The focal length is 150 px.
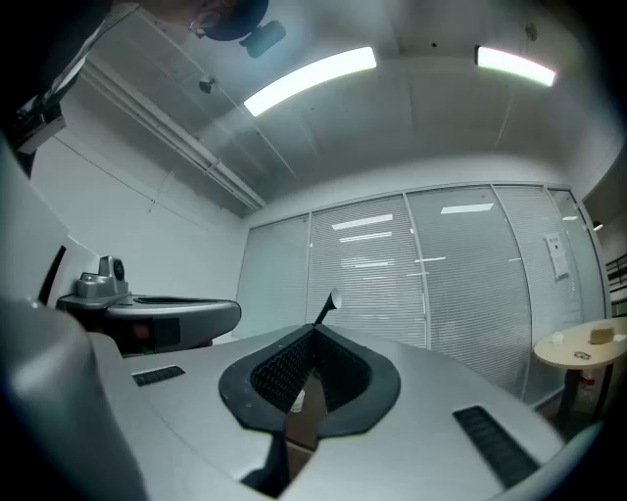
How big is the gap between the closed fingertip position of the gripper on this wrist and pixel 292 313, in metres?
1.439

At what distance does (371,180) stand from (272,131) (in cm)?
165.4

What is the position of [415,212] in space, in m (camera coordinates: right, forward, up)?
(0.988, 1.263, 0.382)

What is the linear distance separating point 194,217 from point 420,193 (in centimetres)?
272.8

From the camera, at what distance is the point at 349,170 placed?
1.789m

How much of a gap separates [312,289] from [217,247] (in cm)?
143.9

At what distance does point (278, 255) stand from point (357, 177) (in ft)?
4.500

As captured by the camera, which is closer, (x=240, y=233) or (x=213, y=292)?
(x=213, y=292)

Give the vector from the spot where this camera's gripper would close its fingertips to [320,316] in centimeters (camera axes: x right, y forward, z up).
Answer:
(5.0, 91.6, -41.8)

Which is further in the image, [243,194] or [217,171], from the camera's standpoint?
[243,194]

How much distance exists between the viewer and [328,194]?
1772mm

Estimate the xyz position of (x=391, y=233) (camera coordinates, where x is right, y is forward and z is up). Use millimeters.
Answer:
(723, 1306, 174)

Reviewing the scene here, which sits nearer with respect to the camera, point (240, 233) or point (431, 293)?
point (431, 293)

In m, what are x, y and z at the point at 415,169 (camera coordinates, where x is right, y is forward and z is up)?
(1.176, 1.400, 0.958)

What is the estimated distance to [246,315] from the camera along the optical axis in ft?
5.372

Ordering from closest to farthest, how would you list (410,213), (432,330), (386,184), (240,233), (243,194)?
(432,330)
(410,213)
(386,184)
(243,194)
(240,233)

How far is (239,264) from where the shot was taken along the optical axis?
1.980 m

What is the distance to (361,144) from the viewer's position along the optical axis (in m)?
1.900

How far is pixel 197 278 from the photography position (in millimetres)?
1505

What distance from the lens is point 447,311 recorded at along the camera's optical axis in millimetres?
876

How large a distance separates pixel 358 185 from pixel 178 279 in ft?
7.748

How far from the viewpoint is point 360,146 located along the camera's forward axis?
74.91 inches

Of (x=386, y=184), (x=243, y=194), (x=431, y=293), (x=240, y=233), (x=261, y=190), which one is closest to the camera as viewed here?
(x=431, y=293)

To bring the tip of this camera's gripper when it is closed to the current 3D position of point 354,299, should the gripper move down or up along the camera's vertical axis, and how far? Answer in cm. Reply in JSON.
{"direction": "down", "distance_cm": 36.8}

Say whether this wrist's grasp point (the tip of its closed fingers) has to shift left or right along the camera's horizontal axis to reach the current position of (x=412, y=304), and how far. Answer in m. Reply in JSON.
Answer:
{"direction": "right", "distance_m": 0.790}

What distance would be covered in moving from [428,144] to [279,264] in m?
2.537

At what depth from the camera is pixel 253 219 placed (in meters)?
2.223
